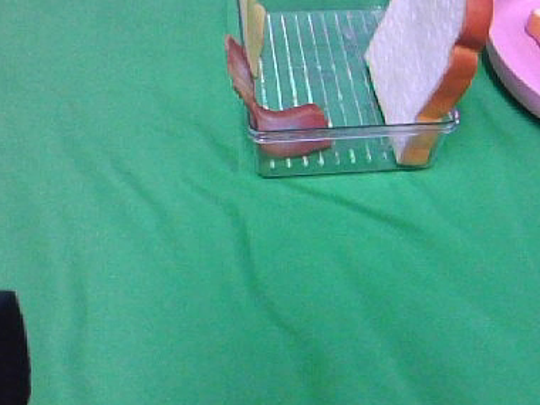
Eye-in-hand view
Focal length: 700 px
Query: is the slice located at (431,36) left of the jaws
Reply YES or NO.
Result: NO.
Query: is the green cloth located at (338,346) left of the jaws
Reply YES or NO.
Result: NO.
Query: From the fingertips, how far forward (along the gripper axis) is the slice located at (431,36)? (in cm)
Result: 32.5 cm.
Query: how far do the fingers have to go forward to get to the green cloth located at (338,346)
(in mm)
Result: 223 mm.
